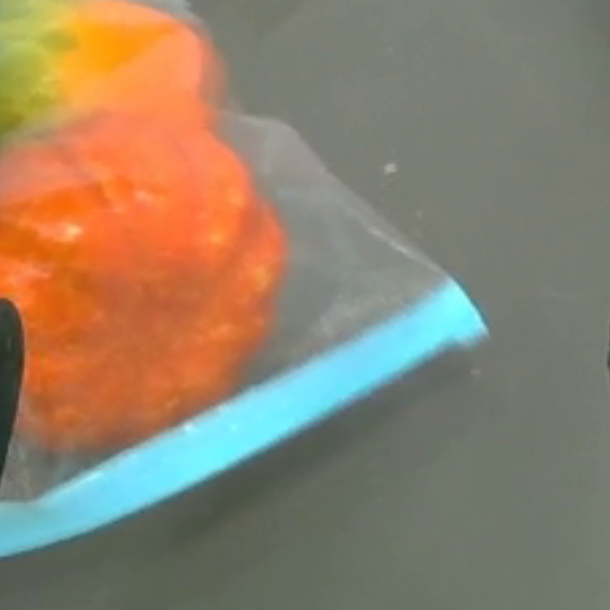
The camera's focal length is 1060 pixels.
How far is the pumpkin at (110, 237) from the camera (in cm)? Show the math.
True size: about 7.4 cm
Endpoints: (63, 127), (188, 418)
Size in the image = sqrt((188 - 63)^2 + (418 - 127)^2) = 317 px
Depth = focal length * true size / size in the image = 1060 * 7.4 / 317 = 24.7 cm
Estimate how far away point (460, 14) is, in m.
0.420
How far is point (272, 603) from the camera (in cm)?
25.5
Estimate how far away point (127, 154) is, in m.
0.236
